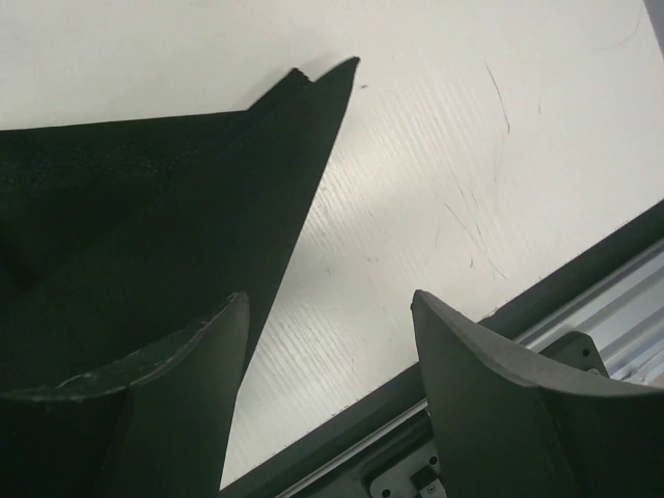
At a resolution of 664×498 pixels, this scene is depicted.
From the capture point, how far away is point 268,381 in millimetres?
263

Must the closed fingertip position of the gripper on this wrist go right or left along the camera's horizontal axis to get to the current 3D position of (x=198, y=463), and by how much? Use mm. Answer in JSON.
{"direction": "left", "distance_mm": 30}

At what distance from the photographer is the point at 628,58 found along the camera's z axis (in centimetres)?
29.4

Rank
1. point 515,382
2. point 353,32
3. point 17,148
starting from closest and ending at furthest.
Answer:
1. point 515,382
2. point 17,148
3. point 353,32

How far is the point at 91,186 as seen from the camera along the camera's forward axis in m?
0.226

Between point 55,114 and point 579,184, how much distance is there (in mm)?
345

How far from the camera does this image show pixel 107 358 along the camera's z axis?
235mm

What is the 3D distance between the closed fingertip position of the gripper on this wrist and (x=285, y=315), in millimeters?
118

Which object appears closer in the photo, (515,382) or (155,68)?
(515,382)

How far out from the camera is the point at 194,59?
0.773 feet

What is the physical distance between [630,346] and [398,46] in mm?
285

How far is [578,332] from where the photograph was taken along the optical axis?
304mm

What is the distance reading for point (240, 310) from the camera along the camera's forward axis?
13.7 centimetres

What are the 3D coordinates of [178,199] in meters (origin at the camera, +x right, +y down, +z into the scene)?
(-0.090, -0.032, 0.236)

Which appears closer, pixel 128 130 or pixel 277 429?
pixel 128 130

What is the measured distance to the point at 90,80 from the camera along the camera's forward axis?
22.6 cm

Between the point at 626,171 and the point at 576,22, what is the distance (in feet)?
0.376

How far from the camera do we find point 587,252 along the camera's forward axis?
303 millimetres

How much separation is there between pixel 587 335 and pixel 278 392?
0.764 feet

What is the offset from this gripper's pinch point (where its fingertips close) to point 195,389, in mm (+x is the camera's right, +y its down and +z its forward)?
(-31, 14, -56)

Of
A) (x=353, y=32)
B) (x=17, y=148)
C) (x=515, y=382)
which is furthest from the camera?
(x=353, y=32)

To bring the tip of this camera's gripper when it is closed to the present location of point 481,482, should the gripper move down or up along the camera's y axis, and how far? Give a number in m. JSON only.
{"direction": "down", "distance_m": 0.030}

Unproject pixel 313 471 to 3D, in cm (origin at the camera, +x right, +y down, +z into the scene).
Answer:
(-1.3, 15.0, 27.8)

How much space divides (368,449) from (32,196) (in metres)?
0.262

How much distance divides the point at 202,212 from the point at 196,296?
0.051 m

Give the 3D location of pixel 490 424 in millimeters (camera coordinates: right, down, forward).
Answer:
(30, 33, 78)

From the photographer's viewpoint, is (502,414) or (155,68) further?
(155,68)
